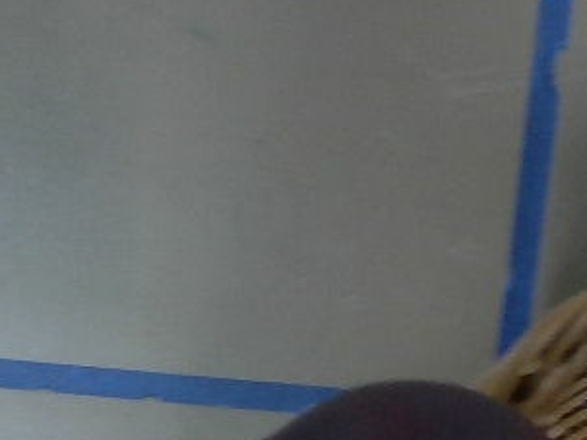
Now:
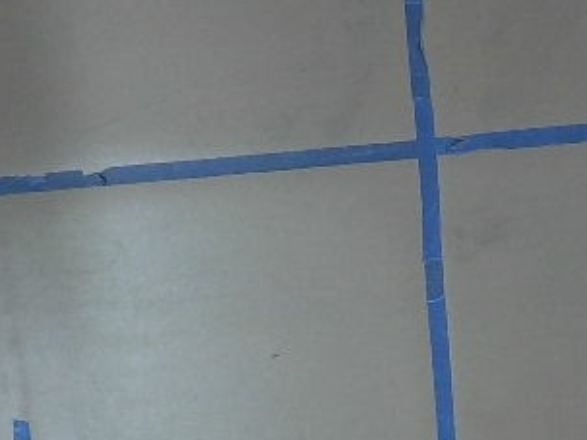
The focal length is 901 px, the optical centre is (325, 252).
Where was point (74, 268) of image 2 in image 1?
out of view
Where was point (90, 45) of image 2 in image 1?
out of view
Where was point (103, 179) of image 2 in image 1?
out of view
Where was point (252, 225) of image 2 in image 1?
out of view
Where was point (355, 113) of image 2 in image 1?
out of view
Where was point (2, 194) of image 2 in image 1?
out of view
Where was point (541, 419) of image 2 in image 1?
out of view
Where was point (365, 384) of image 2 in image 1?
out of view
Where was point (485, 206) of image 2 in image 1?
out of view
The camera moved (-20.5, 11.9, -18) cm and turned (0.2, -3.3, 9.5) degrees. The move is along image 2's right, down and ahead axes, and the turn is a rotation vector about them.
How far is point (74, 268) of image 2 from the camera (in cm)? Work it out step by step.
Same point in image 1: out of view, so can't triangulate
Depth ≈ 50.8 cm
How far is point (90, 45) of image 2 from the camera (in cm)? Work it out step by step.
Same point in image 1: out of view, so can't triangulate
Depth ≈ 48.7 cm
